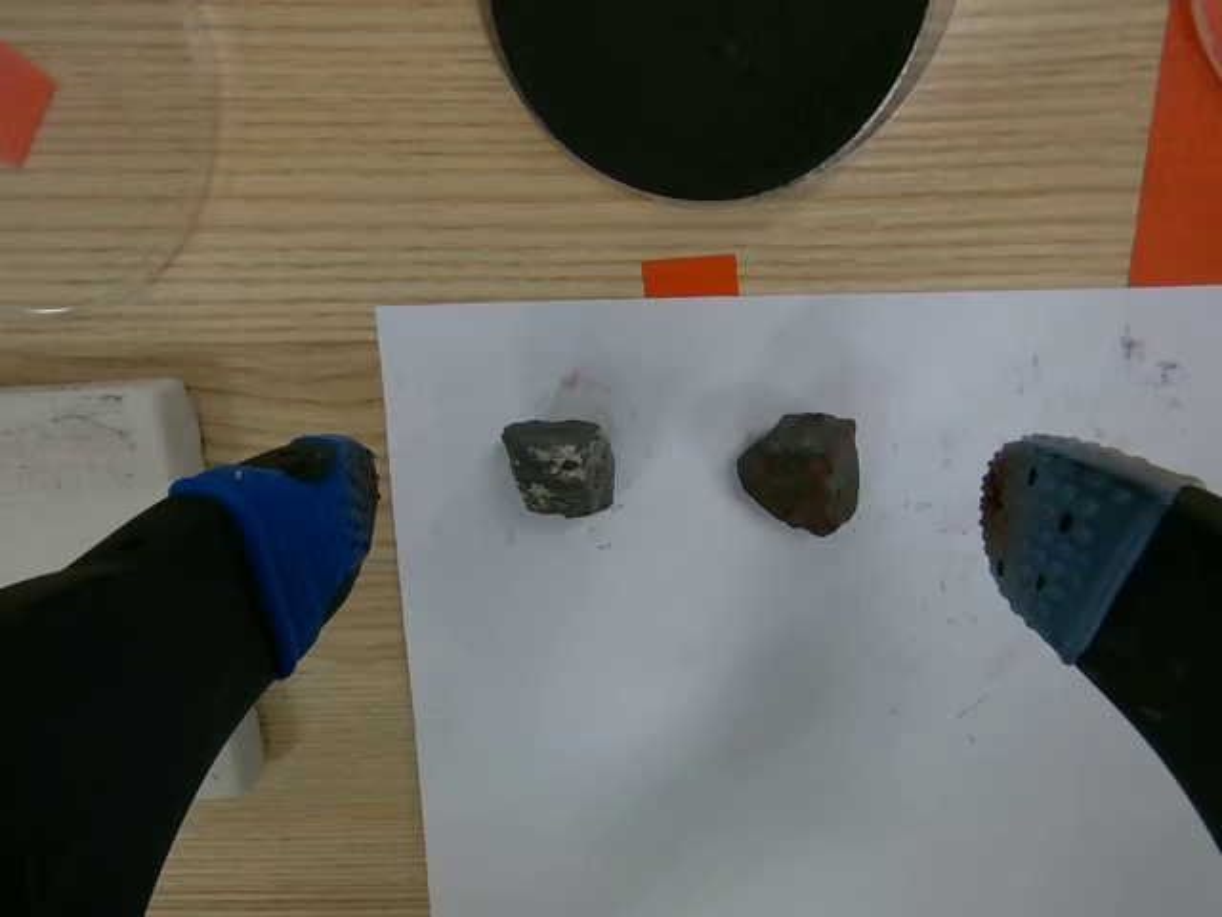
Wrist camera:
[request] Suppose the white block near [86, 449] leans over sideways onto the brown mineral near [800, 472]. Which side of the white block near [86, 449] should be propped, left or right, camera's view?
Options: left | right
[reply] right
[request] If you rotated the image a half turn, which side of the white block near [86, 449] would the grey mineral near [558, 469] be on, left or right?
Options: right | left
[reply] left
[request] If I tell a helper to swap the brown mineral near [800, 472] with the grey mineral near [558, 469], in which direction would they carry the grey mineral near [558, 469] across the image, left or right?
Options: right | left
[reply] right
